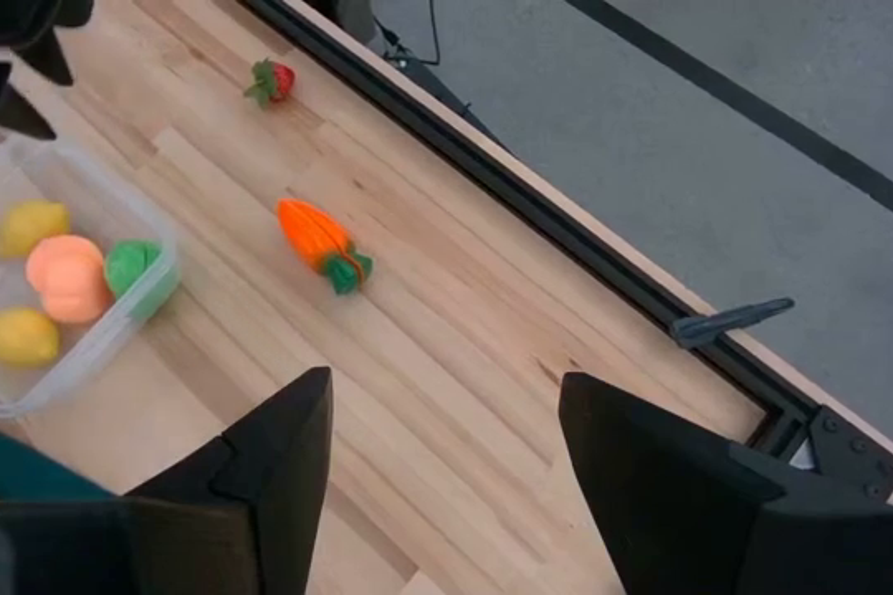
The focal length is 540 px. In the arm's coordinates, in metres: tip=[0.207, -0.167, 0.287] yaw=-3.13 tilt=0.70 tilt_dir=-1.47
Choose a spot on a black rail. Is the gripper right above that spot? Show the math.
Black rail: pixel (526, 197)
Going straight down, the gripper lands at: (432, 464)
Error right in the picture ≈ 0.079 m
Error up in the picture ≈ 0.204 m
Picture right, in the arm's axes = (cos(yaw), sin(yaw)) = (cos(-3.13), sin(-3.13)) = (-1.000, -0.012)
Picture up, in the arm's axes = (-sin(yaw), cos(yaw)) = (0.012, -1.000)
Move = error right × picture right + error up × picture up = 0.079 × (-1.000, -0.012) + 0.204 × (0.012, -1.000) = (-0.077, -0.205) m
Target = tip + move = (0.207, -0.167) + (-0.077, -0.205) = (0.130, -0.372) m
Distance to move = √((-0.077)² + (-0.205)²) = 0.219 m
Lined up (within 0.02 m)? 0.219 ≥ 0.02, so no
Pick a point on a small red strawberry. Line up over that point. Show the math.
Small red strawberry: pixel (272, 80)
Going straight down, the gripper lands at: (432, 464)
Error right in the picture ≈ -0.129 m
Error up in the picture ≈ 0.311 m
Picture right, in the arm's axes = (cos(yaw), sin(yaw)) = (cos(-3.13), sin(-3.13)) = (-1.000, -0.012)
Picture up, in the arm's axes = (-sin(yaw), cos(yaw)) = (0.012, -1.000)
Move = error right × picture right + error up × picture up = -0.129 × (-1.000, -0.012) + 0.311 × (0.012, -1.000) = (0.133, -0.309) m
Target = tip + move = (0.207, -0.167) + (0.133, -0.309) = (0.340, -0.476) m
Distance to move = √(0.133² + (-0.309)²) = 0.336 m
Lined up before moving (within 0.02 m)? 0.336 ≥ 0.02, so no
